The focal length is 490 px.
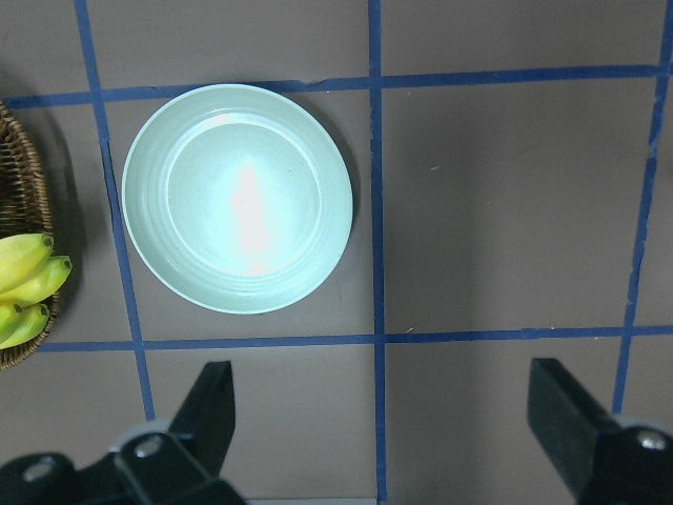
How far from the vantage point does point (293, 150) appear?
422 millimetres

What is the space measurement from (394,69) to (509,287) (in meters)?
0.223

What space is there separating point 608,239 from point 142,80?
0.433 metres

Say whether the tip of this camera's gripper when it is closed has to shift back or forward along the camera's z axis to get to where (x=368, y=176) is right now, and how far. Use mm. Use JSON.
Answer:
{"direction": "forward", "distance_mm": 275}

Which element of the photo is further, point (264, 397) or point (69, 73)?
point (264, 397)

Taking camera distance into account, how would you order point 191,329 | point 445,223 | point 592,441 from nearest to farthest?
1. point 592,441
2. point 445,223
3. point 191,329

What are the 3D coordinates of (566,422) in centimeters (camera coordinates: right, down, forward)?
(5.4, 4.2, 11.9)

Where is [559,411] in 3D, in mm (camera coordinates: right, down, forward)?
(54, 40, 123)

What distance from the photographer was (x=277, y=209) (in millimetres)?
438

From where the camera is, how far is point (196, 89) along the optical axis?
0.394 m

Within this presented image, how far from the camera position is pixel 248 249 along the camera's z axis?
0.448m

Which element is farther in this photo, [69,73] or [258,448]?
[258,448]

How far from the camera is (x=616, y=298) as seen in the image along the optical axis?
462mm

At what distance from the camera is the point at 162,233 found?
43.9 cm

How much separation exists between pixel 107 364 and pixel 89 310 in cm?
5.9

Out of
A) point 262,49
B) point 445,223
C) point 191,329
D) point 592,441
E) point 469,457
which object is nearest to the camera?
point 592,441

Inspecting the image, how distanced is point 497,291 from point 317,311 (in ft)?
0.563

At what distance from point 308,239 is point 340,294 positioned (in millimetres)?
63

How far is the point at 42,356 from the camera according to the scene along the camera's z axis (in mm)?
492

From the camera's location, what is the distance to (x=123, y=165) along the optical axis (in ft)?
1.431

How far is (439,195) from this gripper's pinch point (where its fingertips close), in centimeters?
30.1

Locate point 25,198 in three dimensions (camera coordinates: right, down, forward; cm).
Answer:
(-28.3, -4.7, 43.4)

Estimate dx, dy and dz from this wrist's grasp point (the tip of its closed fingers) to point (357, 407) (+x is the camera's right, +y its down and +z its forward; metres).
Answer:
(0.001, 0.120, 0.341)

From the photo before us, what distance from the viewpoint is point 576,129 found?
419 mm

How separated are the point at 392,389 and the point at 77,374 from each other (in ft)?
1.048

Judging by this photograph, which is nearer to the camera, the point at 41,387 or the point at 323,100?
the point at 323,100

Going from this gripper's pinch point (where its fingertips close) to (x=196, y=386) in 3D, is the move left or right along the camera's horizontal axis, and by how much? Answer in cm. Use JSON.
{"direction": "left", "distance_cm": 5.0}
